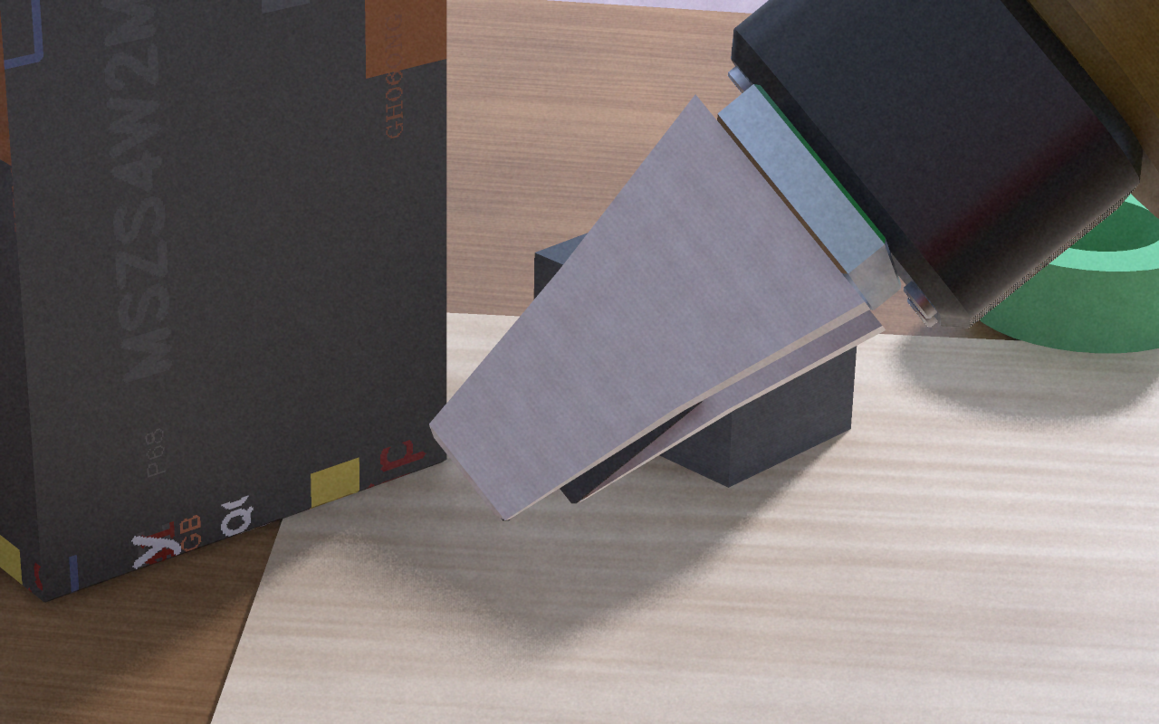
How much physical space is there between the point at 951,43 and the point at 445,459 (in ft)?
0.764

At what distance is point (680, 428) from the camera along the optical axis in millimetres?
384

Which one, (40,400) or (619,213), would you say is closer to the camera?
(619,213)

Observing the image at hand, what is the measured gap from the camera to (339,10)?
479mm

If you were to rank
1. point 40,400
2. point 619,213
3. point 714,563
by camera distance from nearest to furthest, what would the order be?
point 619,213, point 40,400, point 714,563

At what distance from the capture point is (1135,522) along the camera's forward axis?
51.9 centimetres

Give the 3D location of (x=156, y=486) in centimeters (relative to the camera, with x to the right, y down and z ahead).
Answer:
(-7.5, 2.2, 49.0)

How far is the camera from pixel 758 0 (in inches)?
126.79

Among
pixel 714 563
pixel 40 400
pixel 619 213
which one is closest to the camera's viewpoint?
pixel 619 213

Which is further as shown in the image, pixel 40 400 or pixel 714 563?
pixel 714 563

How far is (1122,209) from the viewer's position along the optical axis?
2.014 feet

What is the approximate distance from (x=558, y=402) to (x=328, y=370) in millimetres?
197

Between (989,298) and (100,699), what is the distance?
0.195 meters

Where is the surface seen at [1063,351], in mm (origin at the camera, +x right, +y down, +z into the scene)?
(103, -2, 586)

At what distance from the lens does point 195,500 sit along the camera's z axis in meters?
0.497

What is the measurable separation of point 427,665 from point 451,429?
153mm

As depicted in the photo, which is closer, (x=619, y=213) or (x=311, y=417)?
(x=619, y=213)

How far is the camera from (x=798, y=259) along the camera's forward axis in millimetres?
299

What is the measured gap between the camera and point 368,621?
0.481 meters

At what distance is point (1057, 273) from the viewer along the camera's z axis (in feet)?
1.904

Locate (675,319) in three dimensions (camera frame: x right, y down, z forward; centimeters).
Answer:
(1.1, -0.5, 30.6)
